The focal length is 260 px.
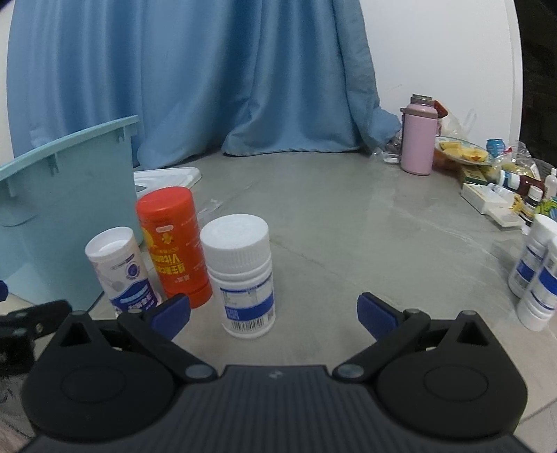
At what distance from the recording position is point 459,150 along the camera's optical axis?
20.30 inches

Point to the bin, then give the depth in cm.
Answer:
(63, 209), 17.7 cm

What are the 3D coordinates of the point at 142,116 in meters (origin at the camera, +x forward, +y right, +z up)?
(0.736, -0.460, 0.410)

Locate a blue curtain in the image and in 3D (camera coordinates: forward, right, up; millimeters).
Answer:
(195, 77), at (597, -224, 440)

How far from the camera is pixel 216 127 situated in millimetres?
711

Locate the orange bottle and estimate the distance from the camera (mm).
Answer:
(172, 244), 196 mm

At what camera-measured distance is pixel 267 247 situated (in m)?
0.174

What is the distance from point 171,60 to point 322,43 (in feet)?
1.452

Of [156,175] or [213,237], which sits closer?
[213,237]

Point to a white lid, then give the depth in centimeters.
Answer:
[167,178], 55.0 centimeters

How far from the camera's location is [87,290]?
218mm

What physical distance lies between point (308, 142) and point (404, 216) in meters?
0.461

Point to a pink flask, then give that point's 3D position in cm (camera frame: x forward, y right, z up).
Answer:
(418, 139), at (51.1, 33.2, 22.4)

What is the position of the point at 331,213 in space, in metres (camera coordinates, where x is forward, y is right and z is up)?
(0.394, 0.086, 0.035)

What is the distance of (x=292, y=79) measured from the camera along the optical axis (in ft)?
2.135

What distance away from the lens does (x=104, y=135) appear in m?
0.216

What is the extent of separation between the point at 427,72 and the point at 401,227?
2.067 ft

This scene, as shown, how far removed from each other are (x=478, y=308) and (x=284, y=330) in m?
0.204

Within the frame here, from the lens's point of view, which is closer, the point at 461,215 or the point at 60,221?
the point at 60,221

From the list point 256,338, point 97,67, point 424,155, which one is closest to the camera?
point 256,338

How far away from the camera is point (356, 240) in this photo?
32.3 centimetres

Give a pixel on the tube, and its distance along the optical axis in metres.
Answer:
(118,272), 0.172 metres

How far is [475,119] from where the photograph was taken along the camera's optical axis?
0.595 m
